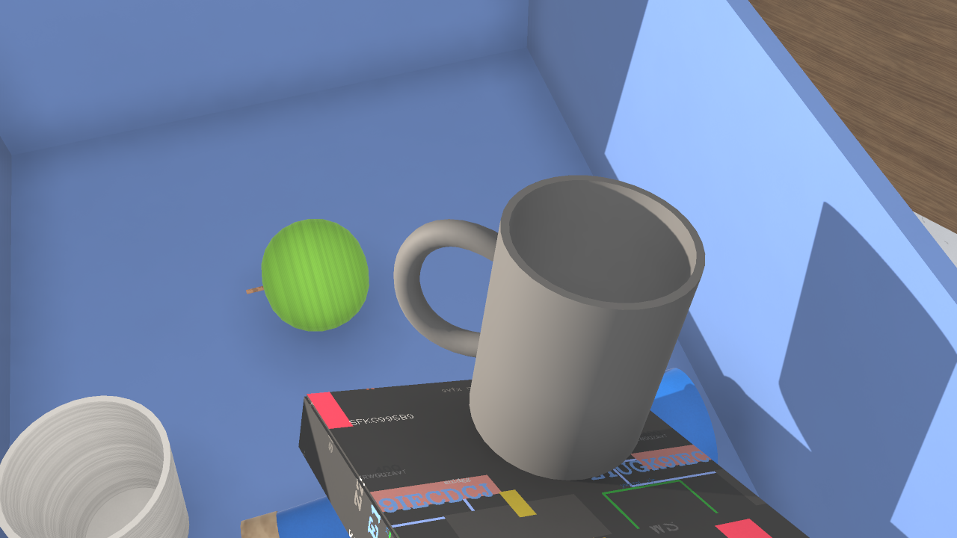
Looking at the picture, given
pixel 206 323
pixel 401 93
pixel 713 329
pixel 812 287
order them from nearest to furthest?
pixel 812 287 < pixel 713 329 < pixel 206 323 < pixel 401 93

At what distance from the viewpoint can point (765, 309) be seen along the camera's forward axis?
1.395ft

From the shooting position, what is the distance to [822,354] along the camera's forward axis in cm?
38.5

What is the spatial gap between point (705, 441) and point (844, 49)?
1659 mm

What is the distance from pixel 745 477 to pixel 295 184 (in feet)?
1.127

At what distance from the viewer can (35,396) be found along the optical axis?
52.6 centimetres

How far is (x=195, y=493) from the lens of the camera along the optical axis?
1.606 ft

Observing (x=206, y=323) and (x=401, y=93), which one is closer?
(x=206, y=323)

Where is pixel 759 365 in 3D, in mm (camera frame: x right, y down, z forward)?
(137, 47, 446)

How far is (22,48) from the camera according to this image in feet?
1.911

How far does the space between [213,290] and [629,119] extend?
0.904 feet

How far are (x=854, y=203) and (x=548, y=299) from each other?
0.432 feet

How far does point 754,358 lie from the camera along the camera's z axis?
45.0cm

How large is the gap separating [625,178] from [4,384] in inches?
15.13

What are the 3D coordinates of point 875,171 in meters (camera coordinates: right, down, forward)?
(0.144, -0.035, 0.330)

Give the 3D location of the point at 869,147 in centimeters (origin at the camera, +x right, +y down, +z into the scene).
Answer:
(73.3, -22.8, 171.2)

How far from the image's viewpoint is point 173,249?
59.1 cm

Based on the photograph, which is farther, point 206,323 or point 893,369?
point 206,323

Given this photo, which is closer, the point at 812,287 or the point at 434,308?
the point at 812,287

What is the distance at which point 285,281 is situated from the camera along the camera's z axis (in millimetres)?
505

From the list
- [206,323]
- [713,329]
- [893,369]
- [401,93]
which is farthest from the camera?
[401,93]

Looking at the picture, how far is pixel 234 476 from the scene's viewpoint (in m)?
0.495

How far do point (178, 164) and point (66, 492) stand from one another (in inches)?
10.15
